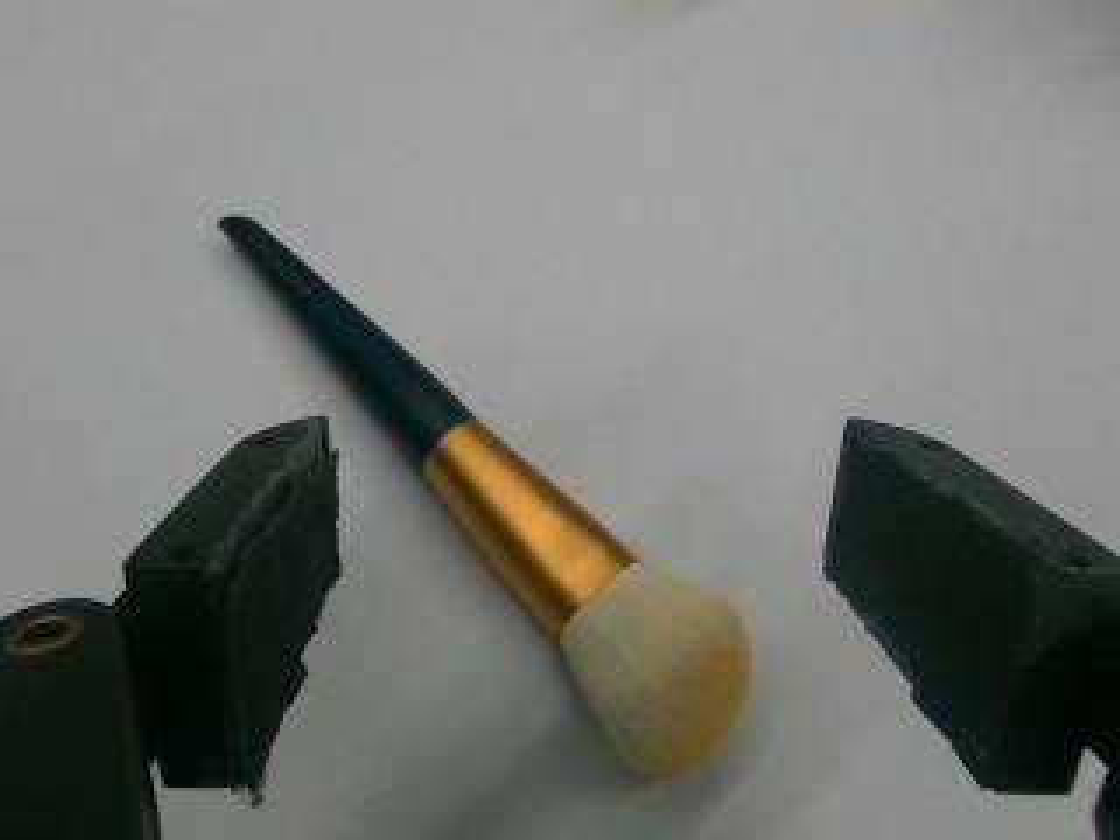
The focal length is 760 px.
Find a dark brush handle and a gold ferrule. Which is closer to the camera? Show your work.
Dark brush handle: at (421, 411), depth ≈ 17.0 cm
Gold ferrule: at (558, 554), depth ≈ 14.8 cm
Depths: 14.8 < 17.0
Answer: gold ferrule
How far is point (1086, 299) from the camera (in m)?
0.216
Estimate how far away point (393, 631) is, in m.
0.156
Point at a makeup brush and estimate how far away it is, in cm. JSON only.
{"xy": [649, 635], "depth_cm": 13.7}
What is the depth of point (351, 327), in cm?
18.9
